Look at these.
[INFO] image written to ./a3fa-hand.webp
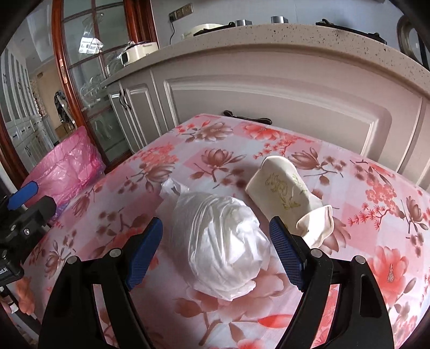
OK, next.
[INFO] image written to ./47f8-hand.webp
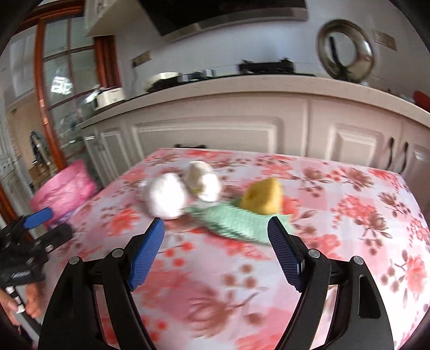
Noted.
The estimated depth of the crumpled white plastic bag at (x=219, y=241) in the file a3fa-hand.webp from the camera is 3 in.
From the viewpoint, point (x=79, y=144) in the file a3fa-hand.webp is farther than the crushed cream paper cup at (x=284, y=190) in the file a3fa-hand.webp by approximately 4 in.
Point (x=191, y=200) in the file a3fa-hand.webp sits 5 in from the camera.
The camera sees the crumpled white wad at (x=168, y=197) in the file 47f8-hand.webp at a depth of 9 in.
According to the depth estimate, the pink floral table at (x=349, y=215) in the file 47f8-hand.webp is 8 in from the camera.
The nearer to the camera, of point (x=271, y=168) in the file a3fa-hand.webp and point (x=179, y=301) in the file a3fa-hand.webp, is point (x=179, y=301) in the file a3fa-hand.webp.
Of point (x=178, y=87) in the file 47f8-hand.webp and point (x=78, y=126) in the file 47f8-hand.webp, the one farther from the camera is point (x=78, y=126) in the file 47f8-hand.webp.
